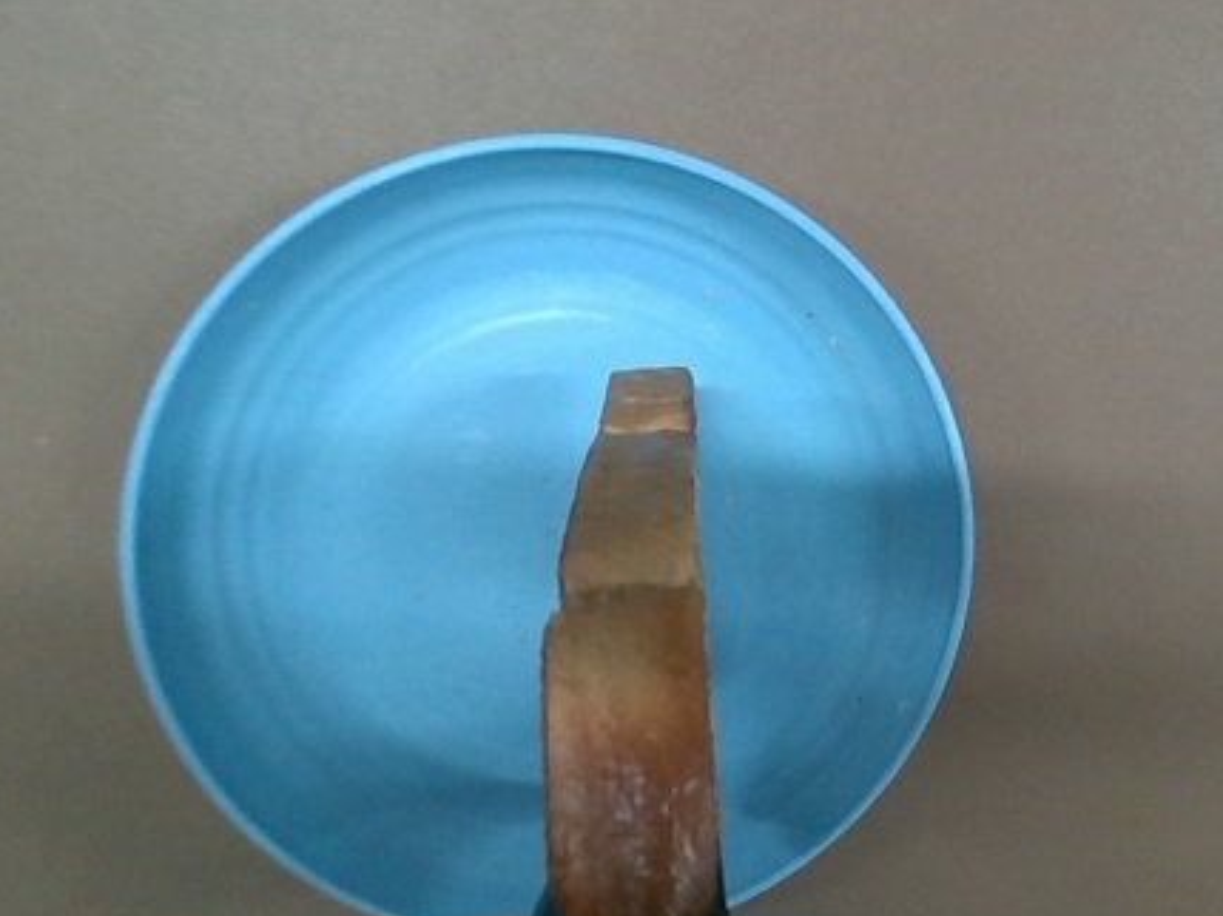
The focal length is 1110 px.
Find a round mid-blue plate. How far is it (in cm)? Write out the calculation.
Pixel: (371, 419)
Endpoints: (123, 566), (967, 486)
Apparent span = √((967 - 123)² + (566 - 486)²) = 848 px
Real span ≈ 20.0 cm
Distance = focal length × real span / apparent span = 1110 × 20.0 / 848 = 26.2 cm
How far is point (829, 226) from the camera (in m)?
0.28
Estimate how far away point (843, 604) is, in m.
0.29
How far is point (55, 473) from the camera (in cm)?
26.8
